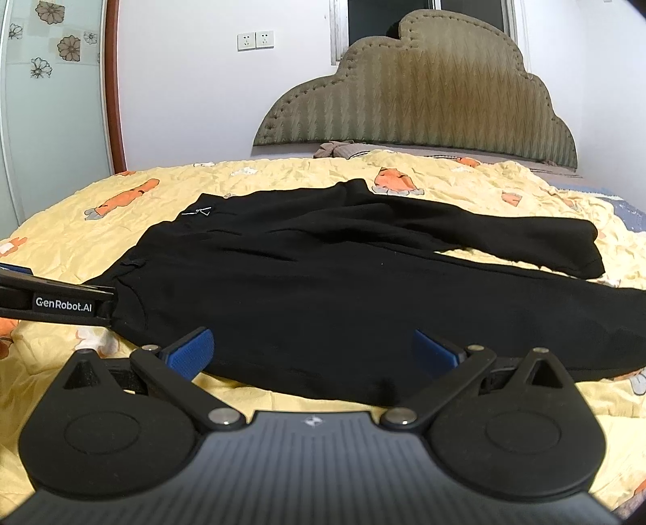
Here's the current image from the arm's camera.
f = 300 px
The range from the camera to point (286, 510) is 0.033 m.
The 3D distance between point (113, 340) and point (425, 343) comes to 0.238 m.
The depth of point (98, 177) is 1.192 m.
The picture puts point (425, 343) at a depth of 0.113 m.
The range from the camera to point (113, 340) is 0.207 m.
Measured from the camera, point (239, 178) is 0.578 m away.
The camera is separated from point (304, 137) by 1.352 m.
The distance from the camera to point (376, 77) is 1.231 m.
